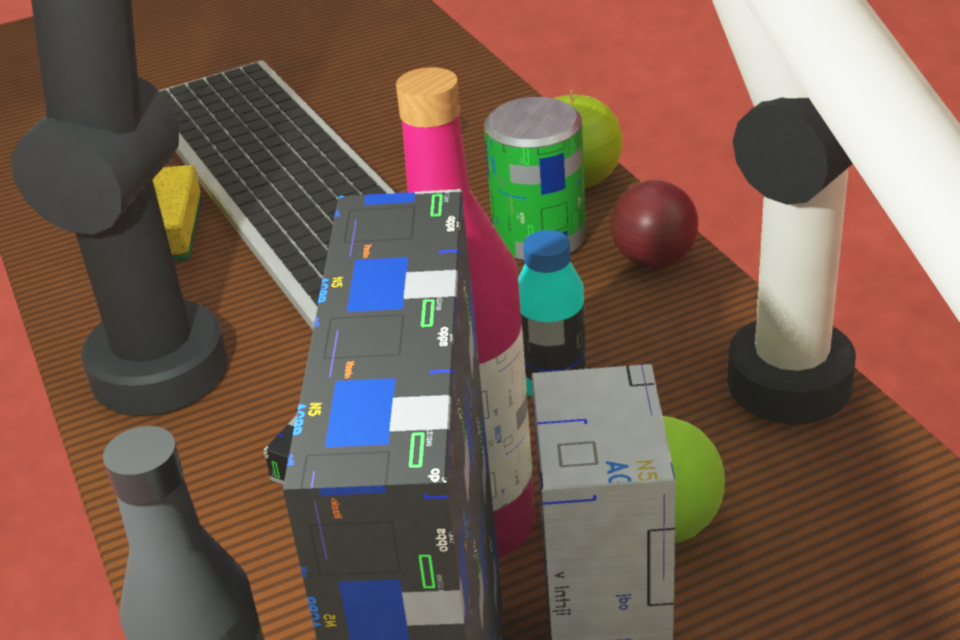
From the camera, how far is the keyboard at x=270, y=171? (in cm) 117.4 centimetres
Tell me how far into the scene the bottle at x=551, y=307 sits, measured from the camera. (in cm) 87.7 centimetres
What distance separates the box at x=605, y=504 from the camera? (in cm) 62.3 centimetres
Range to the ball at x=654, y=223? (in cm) 99.7 centimetres
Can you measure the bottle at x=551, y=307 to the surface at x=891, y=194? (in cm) 31.3 centimetres
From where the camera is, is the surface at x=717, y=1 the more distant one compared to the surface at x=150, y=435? yes
